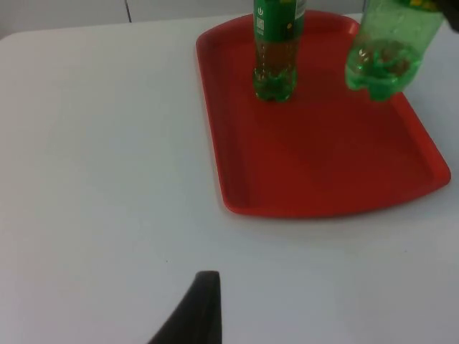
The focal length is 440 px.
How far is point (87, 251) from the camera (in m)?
0.450
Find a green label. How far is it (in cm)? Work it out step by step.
Location: (275, 11)
Edge pixels: (254, 21), (303, 21)
Size in the image = 303 - 254 = 49 px
True size ≈ 5.6 cm
Distance from the camera = focal length · true size / size in the image = 440 · 5.6 / 49 = 50.3 cm
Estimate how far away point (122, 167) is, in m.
0.522
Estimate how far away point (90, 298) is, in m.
0.417
